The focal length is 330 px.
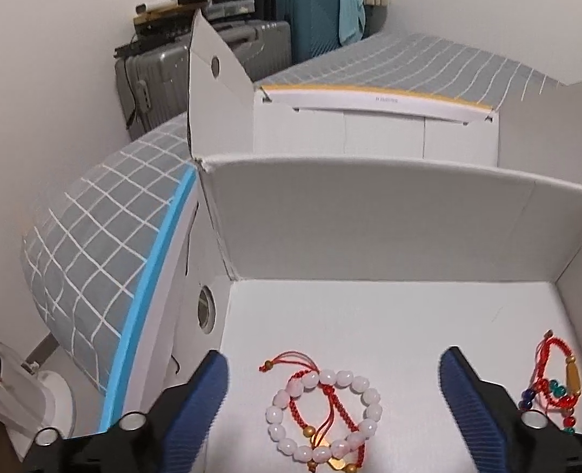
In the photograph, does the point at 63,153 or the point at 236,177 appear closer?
the point at 236,177

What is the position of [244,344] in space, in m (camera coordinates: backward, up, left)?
(-0.242, -0.081, 0.037)

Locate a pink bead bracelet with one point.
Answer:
(321,416)

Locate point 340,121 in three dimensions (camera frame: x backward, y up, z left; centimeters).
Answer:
(-41.0, 15.0, -6.0)

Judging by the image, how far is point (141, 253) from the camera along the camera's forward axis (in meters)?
0.315

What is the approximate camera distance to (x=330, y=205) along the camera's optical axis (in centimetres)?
22.4

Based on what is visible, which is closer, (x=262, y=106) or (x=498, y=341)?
(x=498, y=341)

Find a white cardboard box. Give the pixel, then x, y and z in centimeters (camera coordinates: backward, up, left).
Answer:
(389, 208), at (-22.2, 2.0, -6.7)

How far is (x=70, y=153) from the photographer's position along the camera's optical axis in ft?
2.357

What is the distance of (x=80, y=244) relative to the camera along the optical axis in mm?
336

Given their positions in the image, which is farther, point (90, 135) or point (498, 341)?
point (90, 135)

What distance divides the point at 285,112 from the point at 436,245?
27.0 centimetres

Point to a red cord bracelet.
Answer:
[300,394]

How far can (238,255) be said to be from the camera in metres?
0.264

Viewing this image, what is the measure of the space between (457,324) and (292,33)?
3.067 ft

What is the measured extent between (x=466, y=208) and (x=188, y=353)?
210 millimetres

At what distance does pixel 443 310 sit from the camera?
0.251 metres

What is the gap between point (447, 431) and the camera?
18.0 cm

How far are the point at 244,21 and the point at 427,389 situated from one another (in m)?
0.953

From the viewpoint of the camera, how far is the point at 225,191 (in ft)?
0.722
